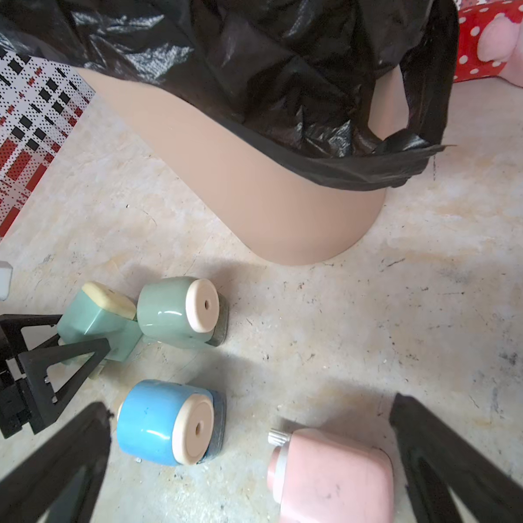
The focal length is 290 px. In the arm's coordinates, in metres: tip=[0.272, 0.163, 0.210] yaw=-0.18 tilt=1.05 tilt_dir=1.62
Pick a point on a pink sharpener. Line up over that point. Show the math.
Pink sharpener: pixel (330, 476)
Where the gripper would land: (319, 437)
Offset right in the picture ≈ 0.006 m
Offset up in the picture ≈ -0.019 m
Picture right, in the arm's axes = (cos(yaw), sin(yaw)) = (cos(-0.18), sin(-0.18)) = (0.984, -0.179)
Picture up, in the arm's axes = (-sin(yaw), cos(yaw)) = (0.179, 0.984)
Move = offset right × picture right + offset up × picture up = 0.006 × (0.984, -0.179) + (-0.019) × (0.179, 0.984) = (0.003, -0.020) m
Target = tip + move = (0.272, 0.163) + (0.003, -0.020) = (0.275, 0.143) m
Distance to move = √(0.003² + (-0.020)²) = 0.02022 m
Lined up to begin with (within 0.02 m)? 0.02022 ≥ 0.02, so no
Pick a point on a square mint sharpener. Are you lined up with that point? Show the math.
Square mint sharpener: pixel (94, 316)
Where the gripper would land: (319, 437)
Offset right in the picture ≈ -0.228 m
Offset up in the picture ≈ 0.107 m
Picture right, in the arm's axes = (cos(yaw), sin(yaw)) = (cos(-0.18), sin(-0.18)) = (0.984, -0.179)
Picture up, in the arm's axes = (-sin(yaw), cos(yaw)) = (0.179, 0.984)
Move = offset right × picture right + offset up × picture up = -0.228 × (0.984, -0.179) + 0.107 × (0.179, 0.984) = (-0.205, 0.146) m
Target = tip + move = (0.272, 0.163) + (-0.205, 0.146) = (0.067, 0.309) m
Distance to move = √((-0.205)² + 0.146²) = 0.252 m
Lined up (within 0.02 m)? 0.252 ≥ 0.02, so no
